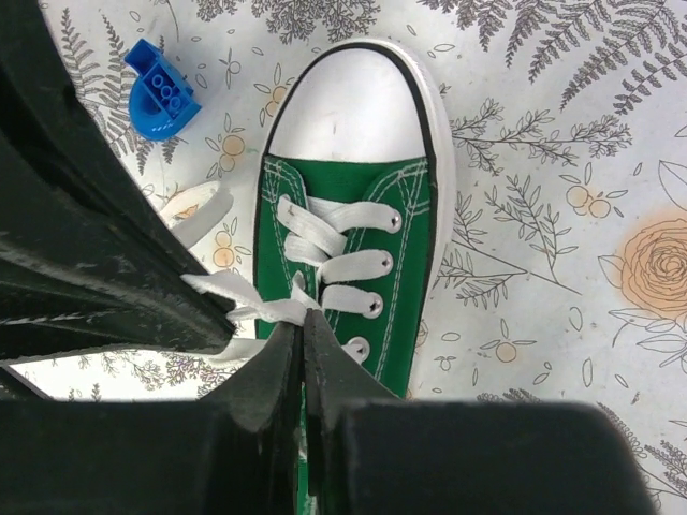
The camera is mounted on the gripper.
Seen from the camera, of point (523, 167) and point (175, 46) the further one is point (175, 46).
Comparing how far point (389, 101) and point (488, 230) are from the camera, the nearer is point (389, 101).
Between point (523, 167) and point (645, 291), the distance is 7.4 cm.
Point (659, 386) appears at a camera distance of 21.1 cm.
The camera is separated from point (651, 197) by 20.8 cm.
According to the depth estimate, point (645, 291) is 21.0 cm from the camera.
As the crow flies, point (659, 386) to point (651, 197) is 8.2 cm.
